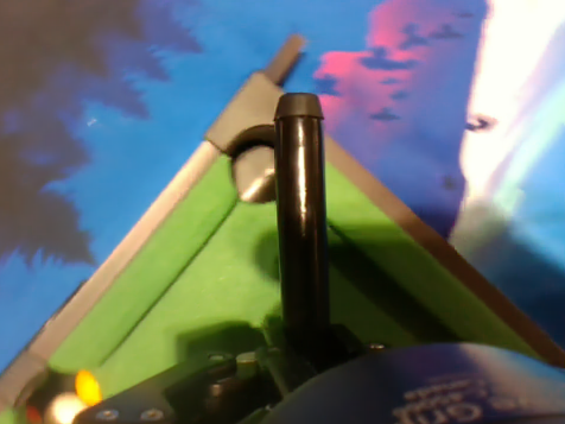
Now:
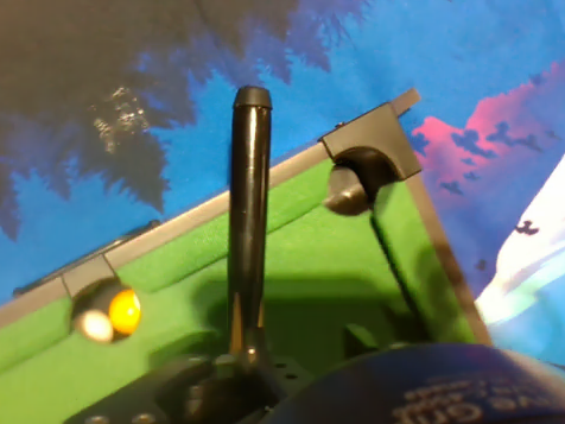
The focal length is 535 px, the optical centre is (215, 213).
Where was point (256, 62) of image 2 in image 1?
[125, 71]
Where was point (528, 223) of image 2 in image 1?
[481, 118]
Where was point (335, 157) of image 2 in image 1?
[228, 149]
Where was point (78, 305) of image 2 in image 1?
[36, 402]
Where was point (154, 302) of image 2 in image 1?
[110, 367]
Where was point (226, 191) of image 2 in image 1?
[132, 230]
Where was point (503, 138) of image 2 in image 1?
[415, 40]
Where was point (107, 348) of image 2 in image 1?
out of view
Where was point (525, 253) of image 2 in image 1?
[485, 151]
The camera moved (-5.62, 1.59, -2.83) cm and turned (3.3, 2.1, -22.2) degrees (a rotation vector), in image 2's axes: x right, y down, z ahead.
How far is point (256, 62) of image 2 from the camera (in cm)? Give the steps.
Match in image 1: (125, 71)
Lens distortion: small
Corrected for the turn = (125, 71) rotated by (-3.3, -2.1, 22.2) degrees = (161, 75)
Disparity in x = 161 - 256 = -95 px
Pixels from centre = 161 - 215 = -54 px
Depth = (focal length * move right - pixels from centre * move ahead) / disparity = (535 * (-5.62) - (-54) * (-2.83)) / (-95) = (-3006.7 - 152.82) / (-95) = -3159.52 / (-95) = 33.3 cm
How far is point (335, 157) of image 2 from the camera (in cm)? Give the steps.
Match in image 1: (228, 149)
Lens distortion: small
Corrected for the turn = (228, 149) rotated by (-3.3, -2.1, 22.2) degrees = (226, 185)
Disparity in x = 226 - 335 = -109 px
Pixels from centre = 226 - 215 = 11 px
Depth = (focal length * move right - pixels from centre * move ahead) / disparity = (535 * (-5.62) - 11 * (-2.83)) / (-109) = (-3006.7 - (-31.13)) / (-109) = -2975.57 / (-109) = 27.3 cm
